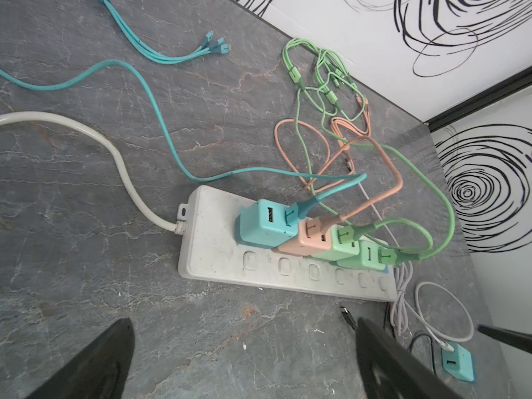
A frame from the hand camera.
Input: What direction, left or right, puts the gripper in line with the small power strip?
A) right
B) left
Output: B
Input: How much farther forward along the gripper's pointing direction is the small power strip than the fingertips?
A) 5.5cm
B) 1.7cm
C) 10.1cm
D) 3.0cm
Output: C
